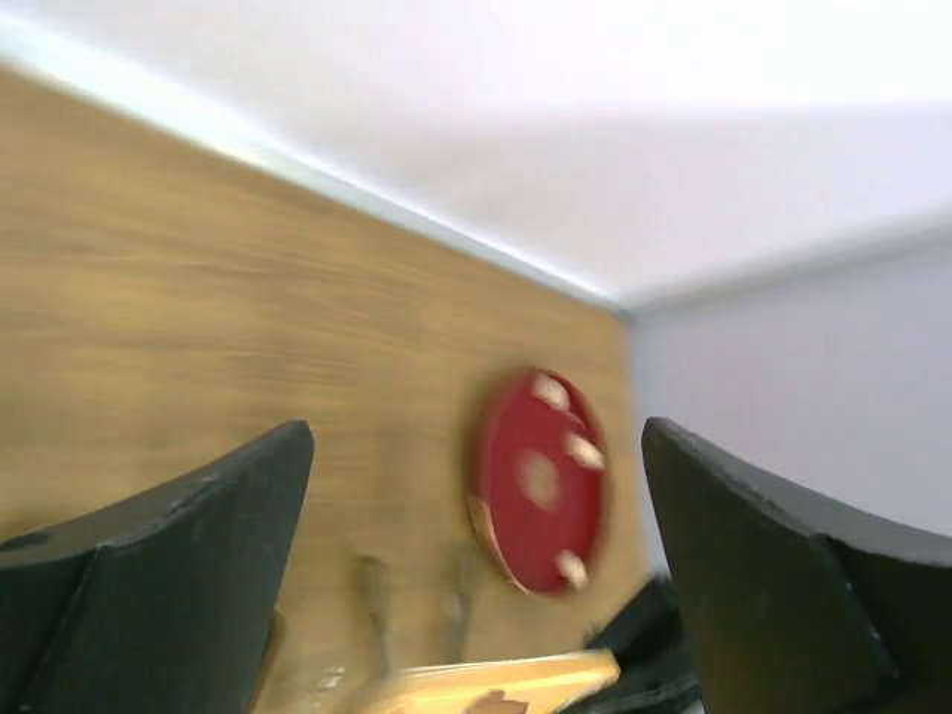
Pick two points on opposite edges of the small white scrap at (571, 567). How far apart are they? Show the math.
Real span ≈ 5.4 cm
Edge pixels: (558, 555), (587, 583)
Span in pixels = sqrt((587 - 558)^2 + (583 - 555)^2) = 40 px
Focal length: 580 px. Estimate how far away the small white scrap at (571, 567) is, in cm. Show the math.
Depth = focal length * real span / span in pixels = 580 * 5.4 / 40 = 78.3 cm
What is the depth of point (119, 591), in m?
0.070
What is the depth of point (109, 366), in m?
0.422
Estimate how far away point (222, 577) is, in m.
0.097
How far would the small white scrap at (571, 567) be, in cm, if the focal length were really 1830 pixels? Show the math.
Depth = focal length * real span / span in pixels = 1830 * 5.4 / 40 = 247.1 cm
